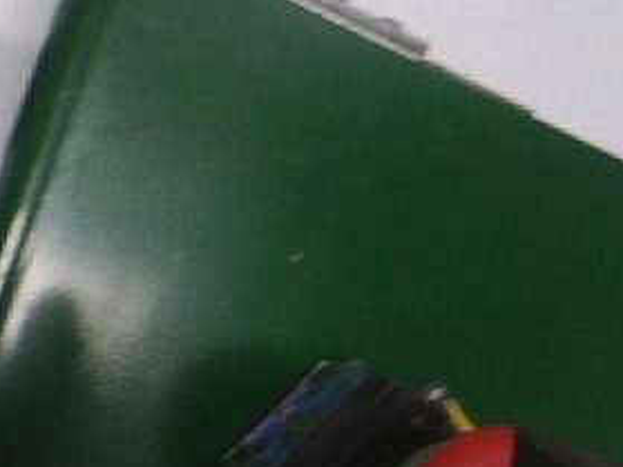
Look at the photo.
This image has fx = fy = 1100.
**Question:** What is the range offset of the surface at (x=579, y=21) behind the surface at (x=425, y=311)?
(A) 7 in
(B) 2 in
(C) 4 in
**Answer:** (C) 4 in

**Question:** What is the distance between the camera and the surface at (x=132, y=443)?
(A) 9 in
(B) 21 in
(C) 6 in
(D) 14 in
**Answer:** (A) 9 in

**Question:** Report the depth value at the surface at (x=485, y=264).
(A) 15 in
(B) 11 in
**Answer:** (B) 11 in

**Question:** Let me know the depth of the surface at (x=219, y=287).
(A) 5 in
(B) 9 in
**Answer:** (B) 9 in

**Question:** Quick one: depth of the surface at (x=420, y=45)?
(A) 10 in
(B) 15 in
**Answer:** (A) 10 in

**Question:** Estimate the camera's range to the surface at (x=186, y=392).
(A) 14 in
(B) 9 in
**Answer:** (B) 9 in

